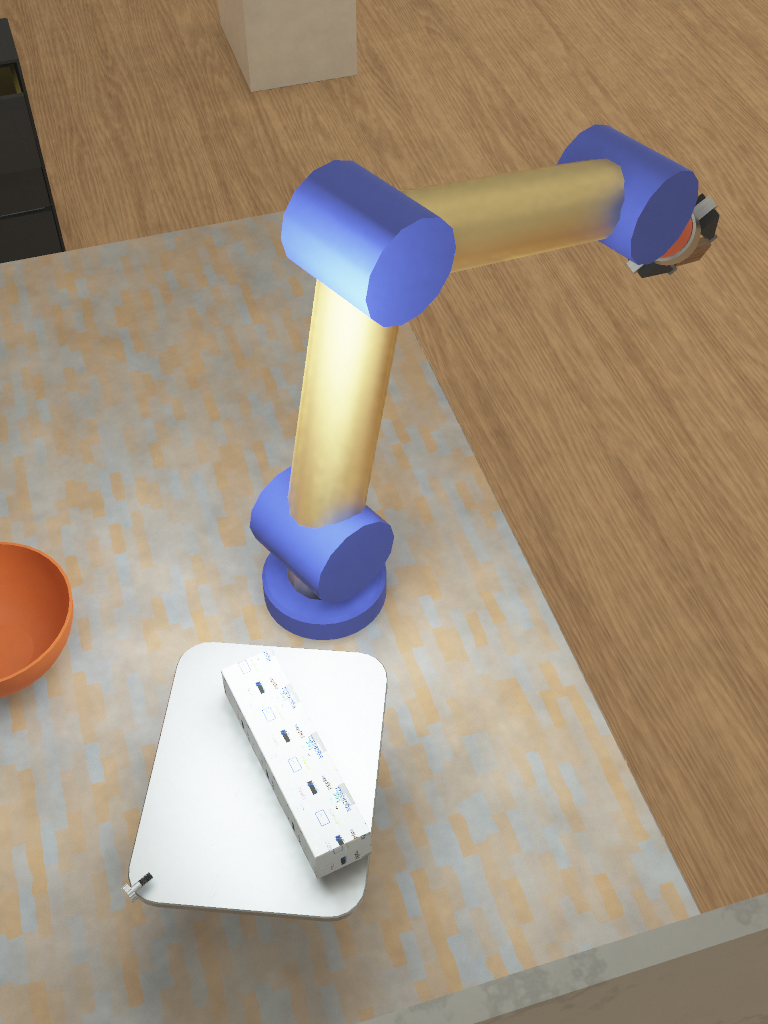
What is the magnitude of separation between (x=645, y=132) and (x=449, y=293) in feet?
2.93

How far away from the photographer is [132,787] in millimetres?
1129

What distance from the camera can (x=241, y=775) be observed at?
3.292ft

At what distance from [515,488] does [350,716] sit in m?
1.53

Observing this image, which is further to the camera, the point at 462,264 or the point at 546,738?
the point at 546,738

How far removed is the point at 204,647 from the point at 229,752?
0.11 m

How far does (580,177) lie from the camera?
1101mm

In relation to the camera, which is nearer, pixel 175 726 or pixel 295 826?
pixel 295 826

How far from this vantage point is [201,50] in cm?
369.0

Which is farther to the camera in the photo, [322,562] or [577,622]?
[577,622]

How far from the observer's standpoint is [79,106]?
3.49m

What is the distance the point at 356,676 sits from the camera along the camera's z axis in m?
1.07

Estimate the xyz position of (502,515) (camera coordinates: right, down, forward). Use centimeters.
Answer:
(13.0, 0.4, 134.3)

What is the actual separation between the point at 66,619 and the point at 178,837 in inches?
11.23

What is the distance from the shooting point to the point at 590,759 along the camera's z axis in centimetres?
114.6

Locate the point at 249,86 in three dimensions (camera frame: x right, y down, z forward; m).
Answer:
(-0.387, -1.224, 3.533)

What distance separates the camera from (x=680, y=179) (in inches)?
44.55
